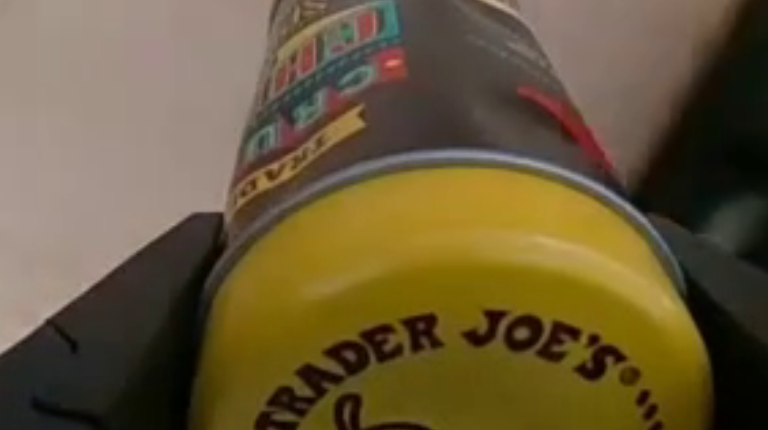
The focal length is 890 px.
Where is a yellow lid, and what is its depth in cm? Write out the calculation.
Position in the image: (456, 393)
Edges: (200, 374), (706, 374)
Apparent size = 706 - 200 = 506 px
Actual size: about 4.3 cm
Depth = focal length * actual size / apparent size = 890 * 4.3 / 506 = 7.6 cm
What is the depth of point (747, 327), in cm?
7.6
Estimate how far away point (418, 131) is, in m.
0.080
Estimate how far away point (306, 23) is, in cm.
11.8
